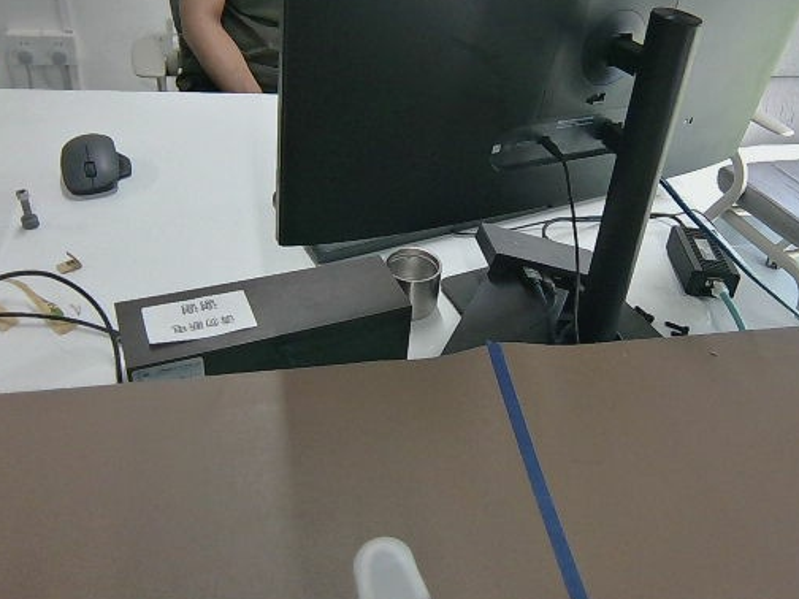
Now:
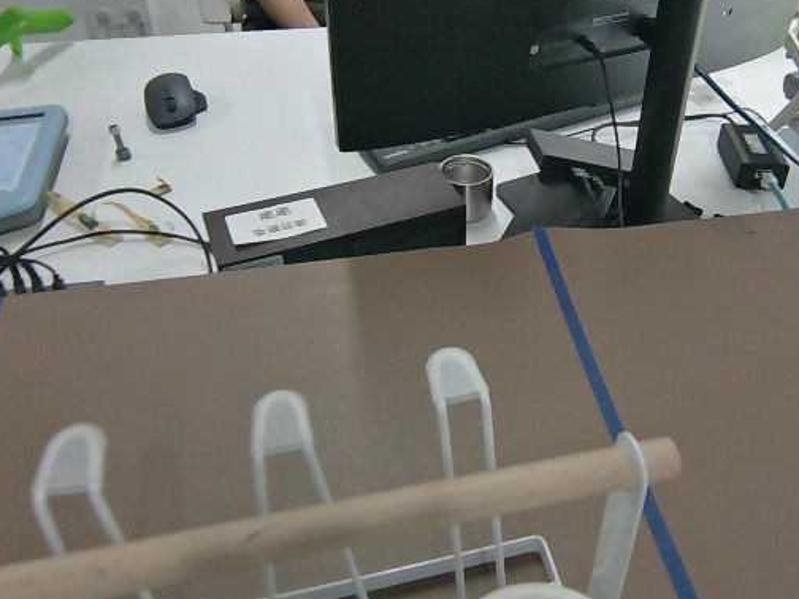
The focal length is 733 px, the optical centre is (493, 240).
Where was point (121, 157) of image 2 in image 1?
[27, 225]
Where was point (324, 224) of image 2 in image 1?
[253, 322]
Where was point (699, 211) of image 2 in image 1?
[650, 318]
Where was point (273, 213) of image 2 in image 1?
[197, 306]
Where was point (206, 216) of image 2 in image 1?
[119, 306]
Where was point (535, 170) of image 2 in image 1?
[483, 265]
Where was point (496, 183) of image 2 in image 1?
[443, 277]
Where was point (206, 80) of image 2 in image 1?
[132, 142]
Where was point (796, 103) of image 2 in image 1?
[730, 196]
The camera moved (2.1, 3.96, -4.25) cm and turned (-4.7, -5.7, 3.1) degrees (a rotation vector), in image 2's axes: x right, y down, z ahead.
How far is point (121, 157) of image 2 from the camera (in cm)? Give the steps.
In image 1: (27, 225)
Lens distortion: small
Without the rotation = (27, 225) rotated by (4.7, 5.7, -3.1) degrees = (120, 189)
Parallax in y = 189 − 157 = 32 px
Pixels from centre = 189 − 240 = -51 px
Depth = (focal length × move down − pixels from centre × move ahead) ÷ parallax = (733 × 3.96 − (-51) × (-4.25)) ÷ 32 = (2902.68 − 216.75) ÷ 32 = 2685.93 ÷ 32 = 83.9 cm
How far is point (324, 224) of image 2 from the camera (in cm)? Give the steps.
In image 1: (253, 322)
Lens distortion: small
Without the rotation = (253, 322) rotated by (4.7, 5.7, -3.1) degrees = (336, 271)
Parallax in y = 271 − 224 = 47 px
Pixels from centre = 271 − 240 = 31 px
Depth = (focal length × move down − pixels from centre × move ahead) ÷ parallax = (733 × 3.96 − 31 × (-4.25)) ÷ 47 = (2902.68 − (-131.75)) ÷ 47 = 3034.43 ÷ 47 = 64.6 cm
